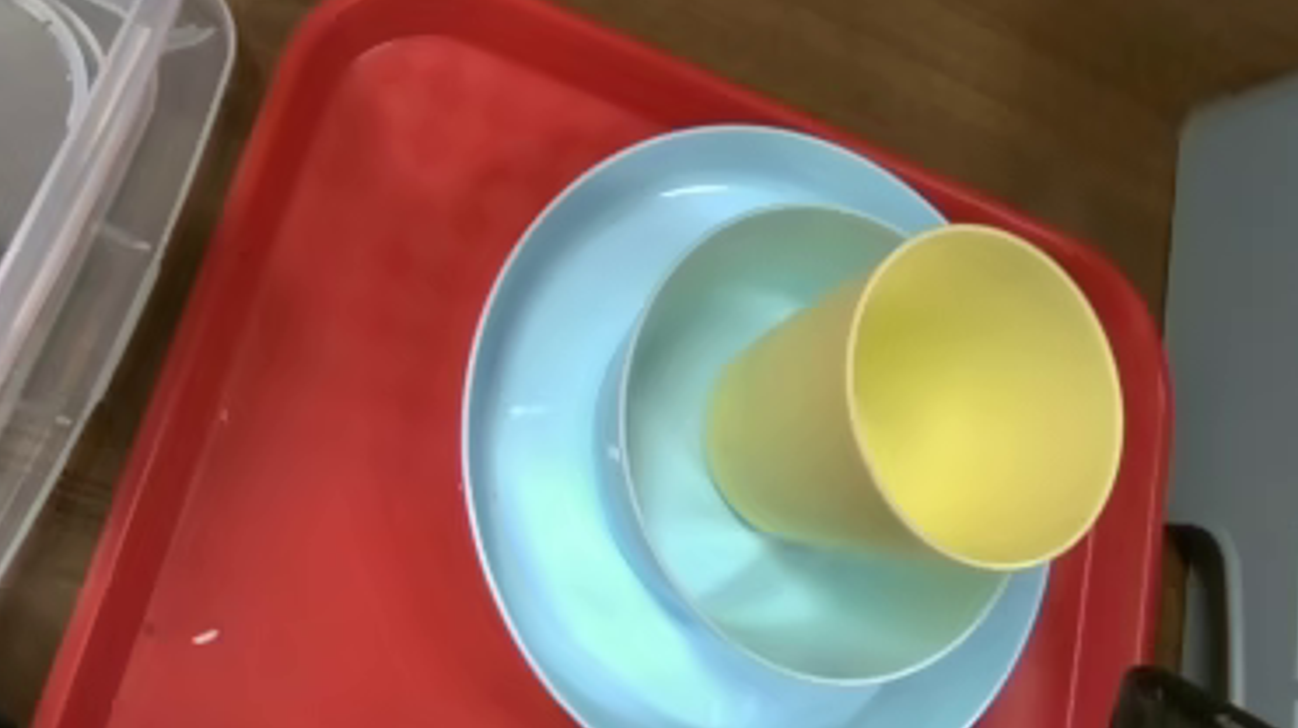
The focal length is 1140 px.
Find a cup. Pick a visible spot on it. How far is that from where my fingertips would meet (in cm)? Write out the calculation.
Where the fingertips would meet: pixel (551, 727), depth: about 9.5 cm
Cup: pixel (914, 414), depth: about 26.1 cm
Forward = object depth - fingertip depth = 26.1 - 9.5 = 16.6 cm
Right of the fingertips: about 8.2 cm
Down from the fingertips: about -1.3 cm
Straight-line distance = sqrt(forward^2 + right^2 + down^2) = sqrt(16.6^2 + 8.2^2 + (-1.3)^2) = 18.6 cm
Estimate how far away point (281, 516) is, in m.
0.281
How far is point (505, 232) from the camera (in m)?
0.318
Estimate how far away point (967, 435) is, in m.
0.259
